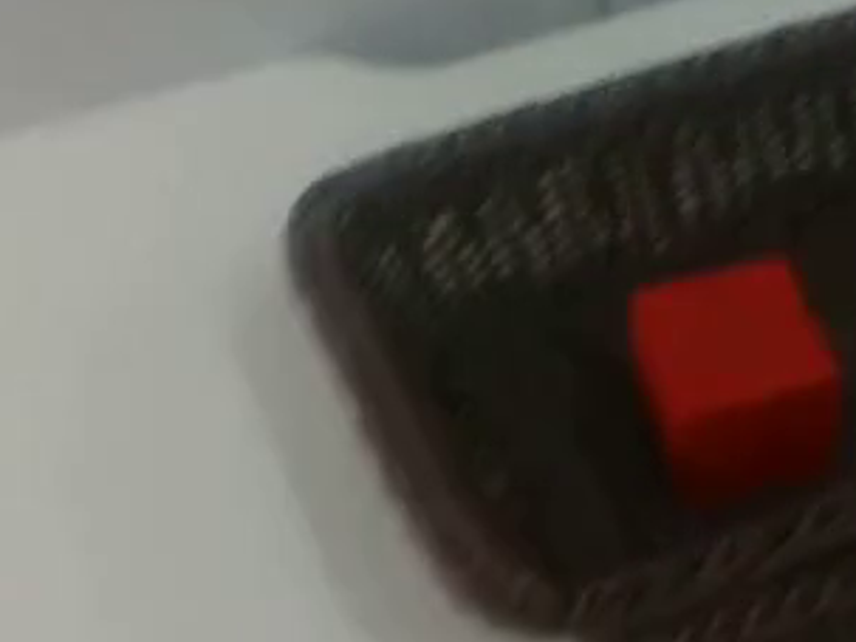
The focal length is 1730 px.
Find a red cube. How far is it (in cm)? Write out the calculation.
Location: (738, 369)
Opposite edges: (710, 272), (769, 487)
Size in pixels = sqrt((769 - 710)^2 + (487 - 272)^2) = 223 px
True size ≈ 6.8 cm
Depth = focal length * true size / size in pixels = 1730 * 6.8 / 223 = 52.8 cm
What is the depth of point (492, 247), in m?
0.57
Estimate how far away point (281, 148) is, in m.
0.65
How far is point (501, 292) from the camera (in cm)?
57.9
